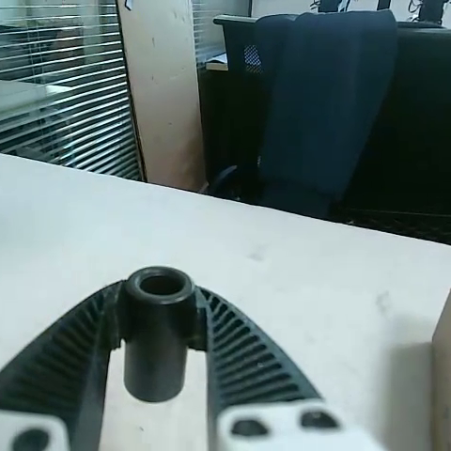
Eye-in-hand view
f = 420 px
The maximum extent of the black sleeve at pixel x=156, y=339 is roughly 0.043 m.
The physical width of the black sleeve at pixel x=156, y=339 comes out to 0.022 m.
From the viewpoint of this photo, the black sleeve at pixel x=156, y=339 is 0.124 m away.
